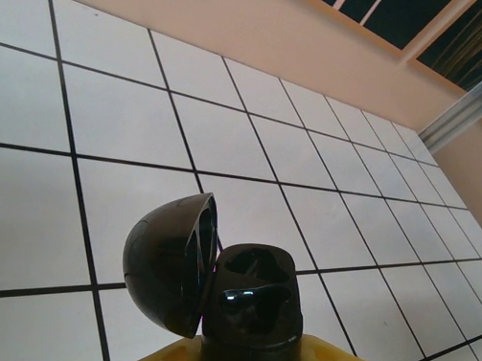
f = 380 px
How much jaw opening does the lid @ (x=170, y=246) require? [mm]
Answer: 21 millimetres
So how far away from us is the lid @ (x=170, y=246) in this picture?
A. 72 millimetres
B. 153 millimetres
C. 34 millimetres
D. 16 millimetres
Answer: A.
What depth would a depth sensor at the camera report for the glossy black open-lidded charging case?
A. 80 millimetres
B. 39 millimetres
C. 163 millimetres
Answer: A.
